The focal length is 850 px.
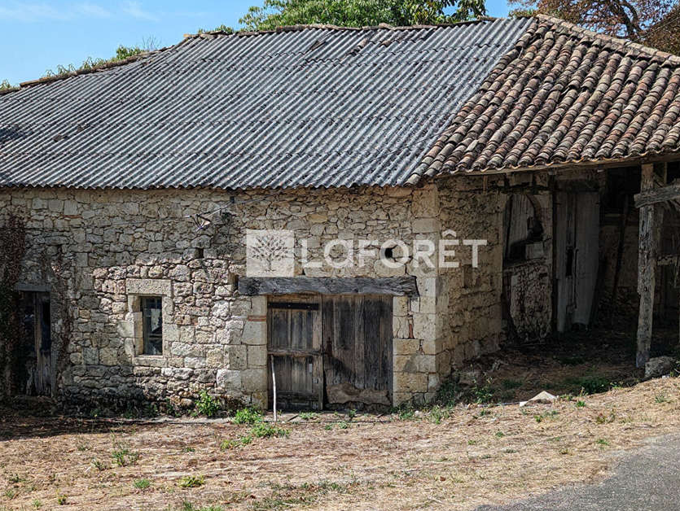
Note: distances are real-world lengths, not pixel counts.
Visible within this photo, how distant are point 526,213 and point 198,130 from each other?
17.2 ft

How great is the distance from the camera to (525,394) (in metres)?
10.4

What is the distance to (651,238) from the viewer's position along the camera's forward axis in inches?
399

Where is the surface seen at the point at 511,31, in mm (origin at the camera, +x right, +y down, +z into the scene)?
(2733, -3569, 13449)

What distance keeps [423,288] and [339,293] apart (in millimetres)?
1107

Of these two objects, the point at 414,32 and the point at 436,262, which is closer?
the point at 436,262

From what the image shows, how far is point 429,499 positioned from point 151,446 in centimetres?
454

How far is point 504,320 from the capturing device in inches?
497

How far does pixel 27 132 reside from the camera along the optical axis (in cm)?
1395

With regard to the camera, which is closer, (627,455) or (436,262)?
(627,455)

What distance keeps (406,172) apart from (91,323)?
5158 millimetres

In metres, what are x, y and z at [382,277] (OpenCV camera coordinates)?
(0.54, 0.27, 10.77)

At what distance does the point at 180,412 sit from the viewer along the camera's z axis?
462 inches

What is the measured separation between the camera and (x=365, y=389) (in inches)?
444

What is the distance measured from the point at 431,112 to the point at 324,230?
2279 mm

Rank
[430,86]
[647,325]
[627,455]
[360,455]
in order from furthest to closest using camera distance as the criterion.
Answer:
[430,86] → [647,325] → [360,455] → [627,455]

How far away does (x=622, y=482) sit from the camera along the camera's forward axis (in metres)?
6.39

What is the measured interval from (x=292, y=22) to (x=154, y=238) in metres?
14.7

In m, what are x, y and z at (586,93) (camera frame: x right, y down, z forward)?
(3.20, -2.09, 10.92)

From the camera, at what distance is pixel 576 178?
1182 centimetres

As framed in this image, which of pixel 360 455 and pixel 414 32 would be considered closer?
pixel 360 455

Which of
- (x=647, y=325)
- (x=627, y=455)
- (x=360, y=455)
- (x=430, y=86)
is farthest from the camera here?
(x=430, y=86)

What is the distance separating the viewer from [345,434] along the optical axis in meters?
9.84
